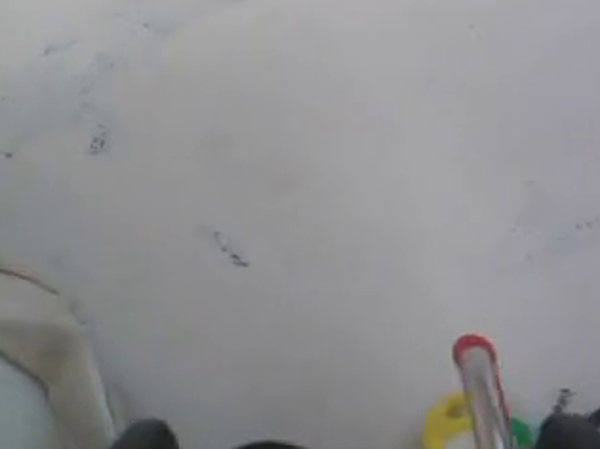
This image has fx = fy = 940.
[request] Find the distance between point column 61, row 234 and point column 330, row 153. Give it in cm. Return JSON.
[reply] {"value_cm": 8.8}
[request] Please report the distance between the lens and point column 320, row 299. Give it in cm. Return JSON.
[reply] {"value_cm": 26.7}
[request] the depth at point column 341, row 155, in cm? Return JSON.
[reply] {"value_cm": 29.5}
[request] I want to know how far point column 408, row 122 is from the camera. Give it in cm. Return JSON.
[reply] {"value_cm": 29.7}
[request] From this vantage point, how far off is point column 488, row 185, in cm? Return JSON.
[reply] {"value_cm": 27.7}
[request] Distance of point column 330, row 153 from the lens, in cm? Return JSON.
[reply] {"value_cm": 29.6}
